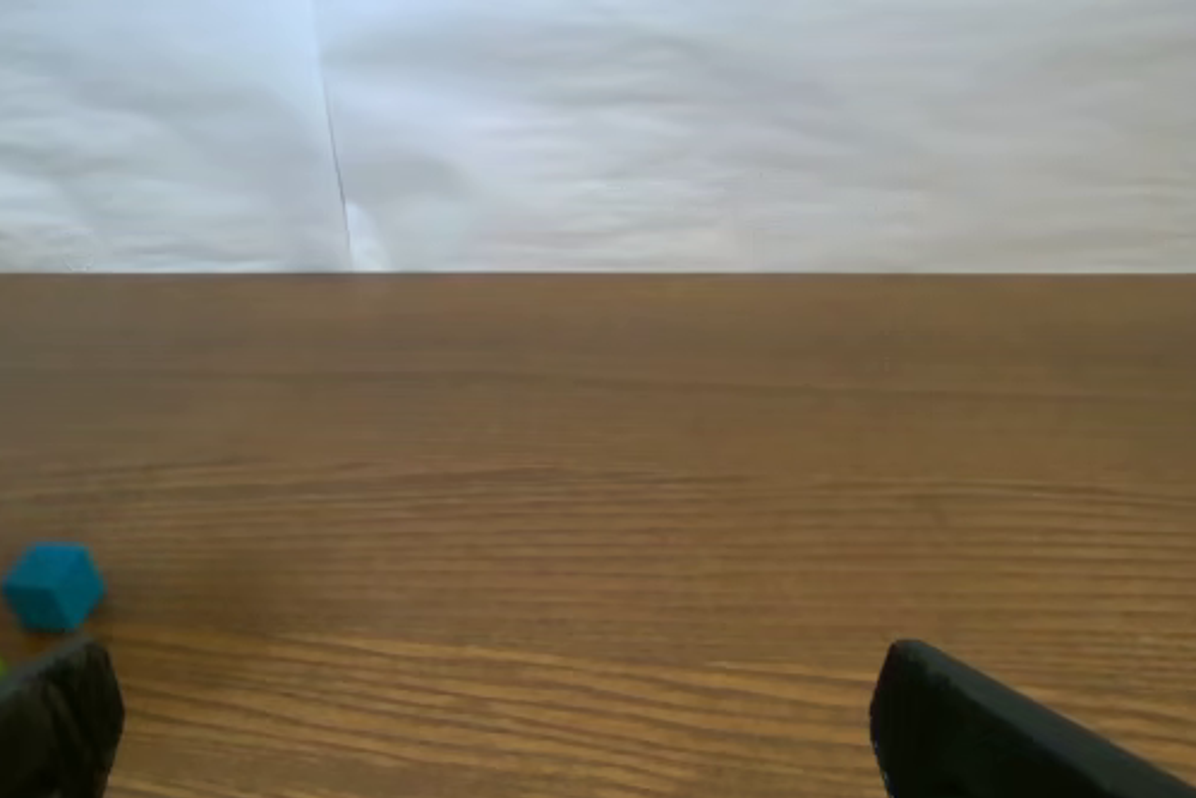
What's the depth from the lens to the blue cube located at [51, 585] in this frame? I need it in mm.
Estimated at 331 millimetres.
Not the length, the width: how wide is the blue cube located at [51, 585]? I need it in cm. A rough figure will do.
That'd be about 4 centimetres.
